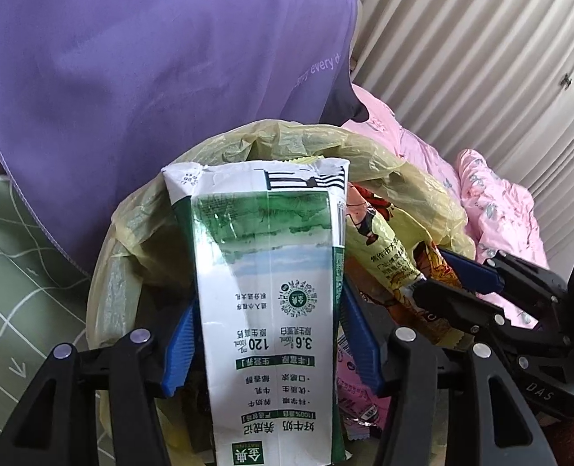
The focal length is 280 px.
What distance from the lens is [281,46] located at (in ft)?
0.781

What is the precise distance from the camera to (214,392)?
3.43 inches

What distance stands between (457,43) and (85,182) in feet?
6.397

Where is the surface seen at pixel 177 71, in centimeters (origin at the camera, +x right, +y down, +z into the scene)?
(-6.7, -10.0, 14.1)

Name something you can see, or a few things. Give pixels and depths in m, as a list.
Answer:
- milk carton [268, 315]: 0.095 m

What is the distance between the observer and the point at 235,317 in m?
0.094

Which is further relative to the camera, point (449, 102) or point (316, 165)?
point (449, 102)

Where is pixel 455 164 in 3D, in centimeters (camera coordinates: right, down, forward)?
(104.1, -40.1, 143.1)

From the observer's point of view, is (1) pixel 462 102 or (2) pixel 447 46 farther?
(1) pixel 462 102

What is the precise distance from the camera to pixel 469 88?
1349mm

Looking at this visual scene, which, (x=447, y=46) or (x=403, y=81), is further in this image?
(x=403, y=81)

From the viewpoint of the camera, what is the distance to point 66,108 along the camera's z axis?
102 millimetres

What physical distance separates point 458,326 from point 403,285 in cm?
4.0

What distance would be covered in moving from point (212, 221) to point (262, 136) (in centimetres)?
7.8

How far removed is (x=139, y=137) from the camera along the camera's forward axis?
5.61 inches

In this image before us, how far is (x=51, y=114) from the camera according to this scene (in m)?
0.098

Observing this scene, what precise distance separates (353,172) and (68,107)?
16.9 centimetres

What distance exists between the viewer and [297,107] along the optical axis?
18.67 inches
